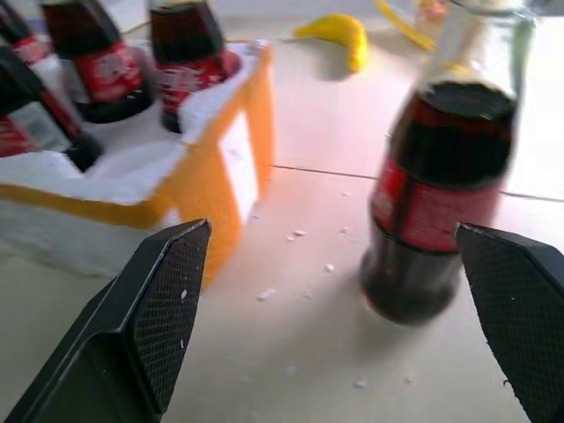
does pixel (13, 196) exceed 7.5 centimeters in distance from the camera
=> Yes
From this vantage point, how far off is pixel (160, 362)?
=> 6.6 centimeters
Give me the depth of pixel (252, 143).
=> 25.3 centimeters
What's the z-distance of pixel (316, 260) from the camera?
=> 23.8 centimeters
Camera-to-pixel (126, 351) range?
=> 5.7 centimeters
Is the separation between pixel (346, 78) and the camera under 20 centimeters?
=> No
